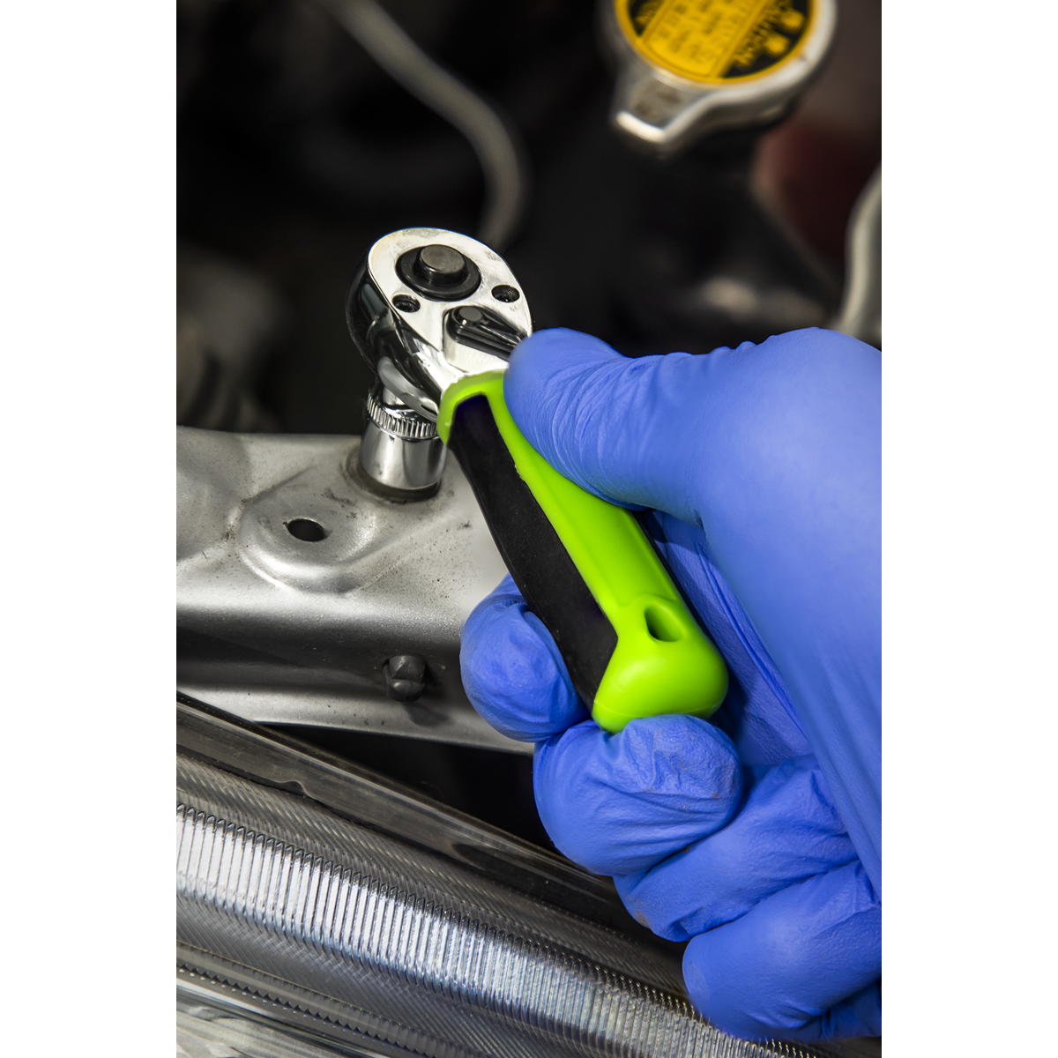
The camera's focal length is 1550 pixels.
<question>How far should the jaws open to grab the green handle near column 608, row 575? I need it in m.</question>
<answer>0.022m.</answer>
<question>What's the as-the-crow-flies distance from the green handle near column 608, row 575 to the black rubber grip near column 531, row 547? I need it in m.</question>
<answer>0.019m.</answer>
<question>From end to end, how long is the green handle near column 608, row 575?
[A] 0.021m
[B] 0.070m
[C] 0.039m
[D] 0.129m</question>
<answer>[B] 0.070m</answer>
